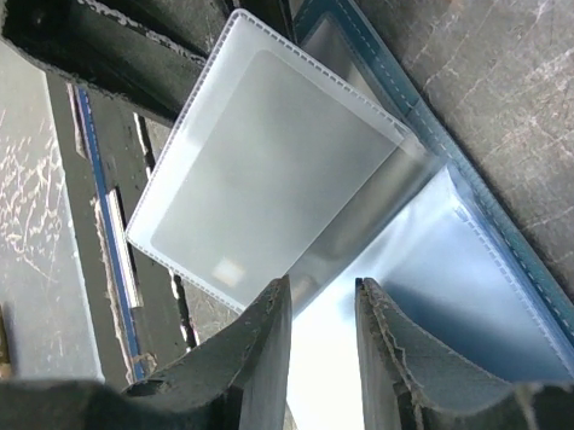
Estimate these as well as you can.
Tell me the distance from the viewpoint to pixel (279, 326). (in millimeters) 116 mm
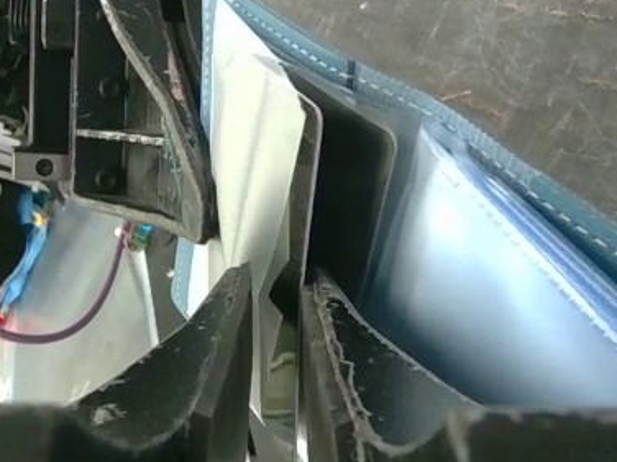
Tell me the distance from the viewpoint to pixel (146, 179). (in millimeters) 214 mm
